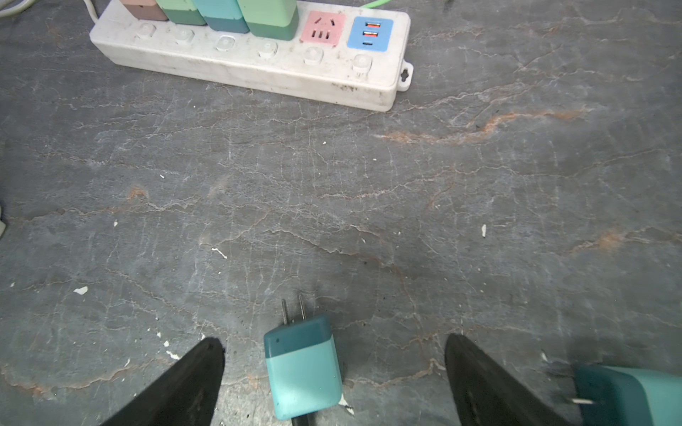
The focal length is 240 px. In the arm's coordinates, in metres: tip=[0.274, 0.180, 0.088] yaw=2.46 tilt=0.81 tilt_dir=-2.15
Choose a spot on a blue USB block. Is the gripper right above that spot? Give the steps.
Blue USB block: at (302, 361)
Where the gripper would land: (343, 326)
Offset right in the picture ≈ -0.024 m
Offset up in the picture ≈ -0.015 m
Picture right, in the arm's axes = (cos(yaw), sin(yaw)) = (cos(2.46), sin(2.46)) = (-0.777, 0.630)
Picture up, in the arm's axes = (-sin(yaw), cos(yaw)) = (-0.630, -0.777)
Move = offset right × picture right + offset up × picture up = -0.024 × (-0.777, 0.630) + (-0.015) × (-0.630, -0.777) = (0.028, -0.003) m
New position = tip + move = (0.274, 0.180) + (0.028, -0.003) = (0.302, 0.177) m
Length of the move = √(0.028² + (-0.003)²) = 0.028 m
Lined up (within 0.02 m)? 0.028 ≥ 0.02, so no
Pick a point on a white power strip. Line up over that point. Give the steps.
White power strip: at (339, 74)
Where the gripper would land: (343, 326)
Offset right in the picture ≈ 0.003 m
Offset up in the picture ≈ 0.179 m
Picture right, in the arm's axes = (cos(yaw), sin(yaw)) = (cos(2.46), sin(2.46)) = (-0.777, 0.630)
Picture up, in the arm's axes = (-sin(yaw), cos(yaw)) = (-0.630, -0.777)
Move = offset right × picture right + offset up × picture up = 0.003 × (-0.777, 0.630) + 0.179 × (-0.630, -0.777) = (-0.115, -0.137) m
New position = tip + move = (0.274, 0.180) + (-0.115, -0.137) = (0.159, 0.043) m
Length of the move = √((-0.115)² + (-0.137)²) = 0.179 m
Lined up before the move (within 0.02 m)? 0.179 ≥ 0.02, so no
